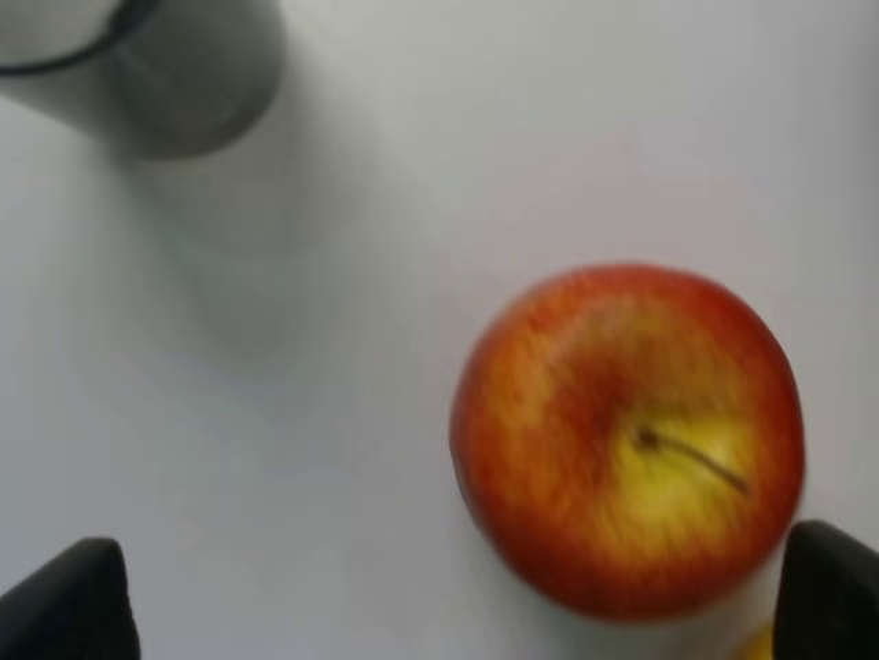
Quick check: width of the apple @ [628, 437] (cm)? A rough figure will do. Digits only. 7
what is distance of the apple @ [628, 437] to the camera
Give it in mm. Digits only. 168
